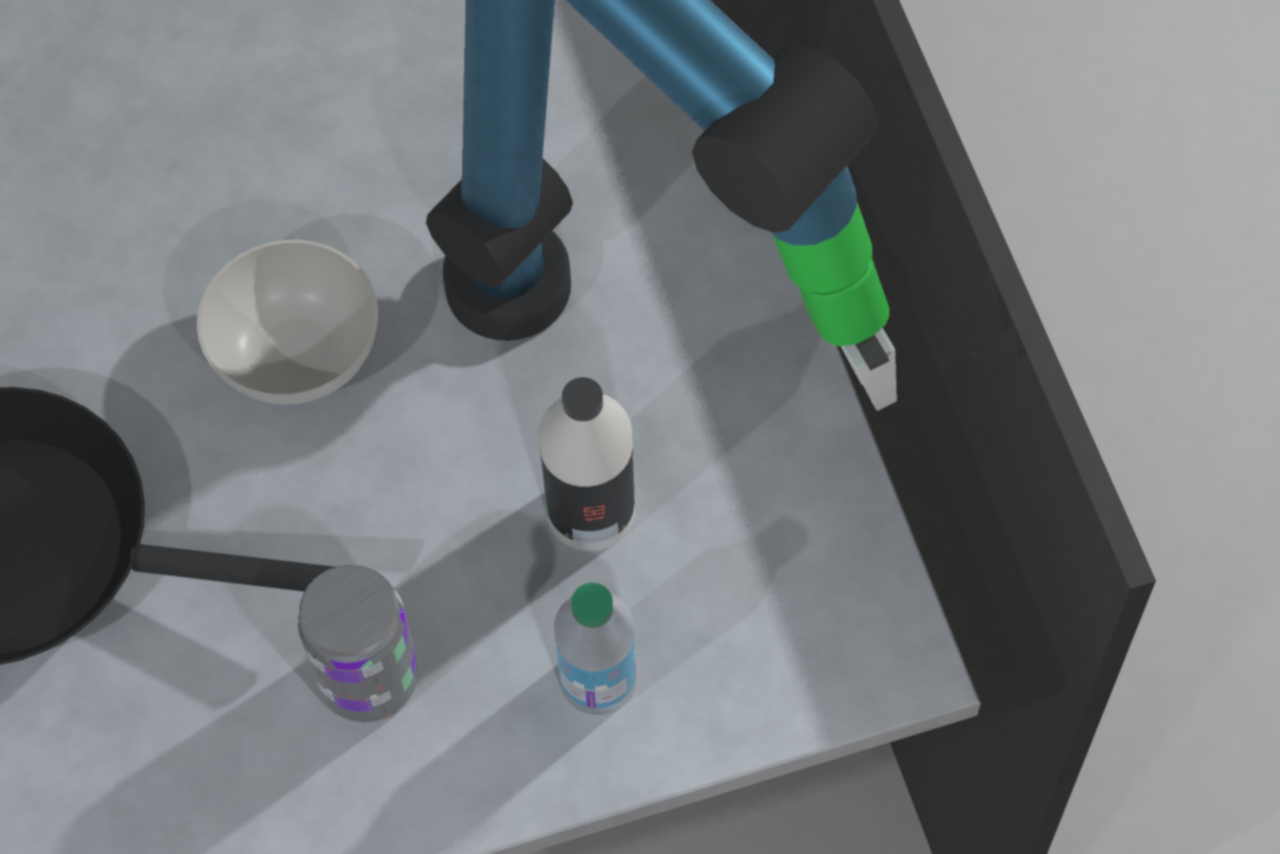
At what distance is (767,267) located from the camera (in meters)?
2.172

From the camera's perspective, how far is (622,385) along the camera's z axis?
2.124 meters

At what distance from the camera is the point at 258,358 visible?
84.08 inches

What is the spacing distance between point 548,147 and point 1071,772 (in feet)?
2.259

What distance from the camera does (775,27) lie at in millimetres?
2453

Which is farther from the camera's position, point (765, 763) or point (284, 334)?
point (284, 334)

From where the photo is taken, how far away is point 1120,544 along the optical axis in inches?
73.28

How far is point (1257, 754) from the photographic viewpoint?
2891 millimetres

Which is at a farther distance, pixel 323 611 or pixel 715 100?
pixel 323 611

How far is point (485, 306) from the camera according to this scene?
2.119 meters

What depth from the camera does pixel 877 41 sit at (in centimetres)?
210.2

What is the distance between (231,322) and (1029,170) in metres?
1.395

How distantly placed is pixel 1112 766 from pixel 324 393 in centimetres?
119.2

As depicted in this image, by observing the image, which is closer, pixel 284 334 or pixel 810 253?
pixel 810 253

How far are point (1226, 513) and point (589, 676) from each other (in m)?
1.315

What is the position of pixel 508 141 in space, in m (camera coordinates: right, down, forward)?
(-0.095, -0.207, 1.895)

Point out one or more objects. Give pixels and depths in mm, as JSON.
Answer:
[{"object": "jar", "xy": [358, 643], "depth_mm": 1882}, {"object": "bowl", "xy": [288, 321], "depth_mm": 2152}]

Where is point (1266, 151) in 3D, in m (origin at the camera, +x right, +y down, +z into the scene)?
(0.778, -0.342, 3.248)
